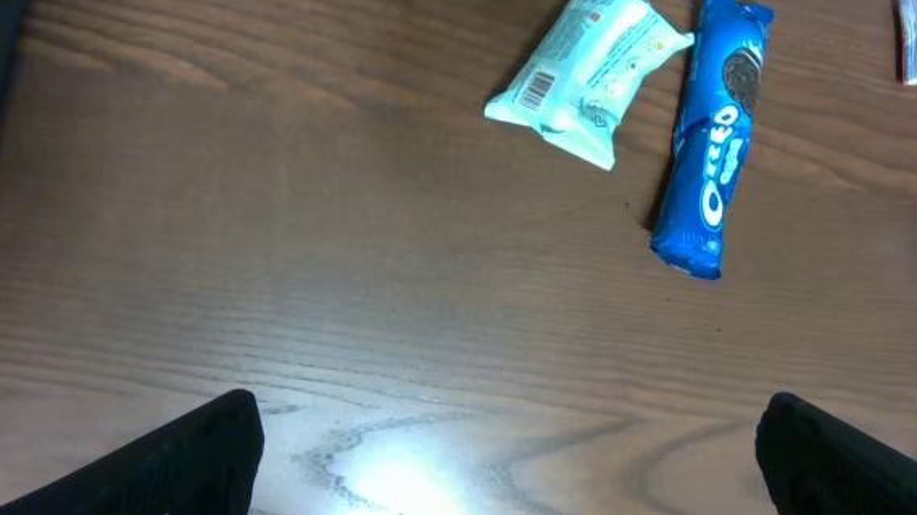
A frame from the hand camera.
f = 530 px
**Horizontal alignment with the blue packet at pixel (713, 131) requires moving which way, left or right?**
right

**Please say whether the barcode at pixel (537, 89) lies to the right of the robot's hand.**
Yes

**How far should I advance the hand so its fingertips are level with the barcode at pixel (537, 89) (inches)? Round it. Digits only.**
10

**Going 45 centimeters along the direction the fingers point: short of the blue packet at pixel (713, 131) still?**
No

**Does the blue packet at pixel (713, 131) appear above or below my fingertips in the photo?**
Above

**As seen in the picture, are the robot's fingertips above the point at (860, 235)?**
No

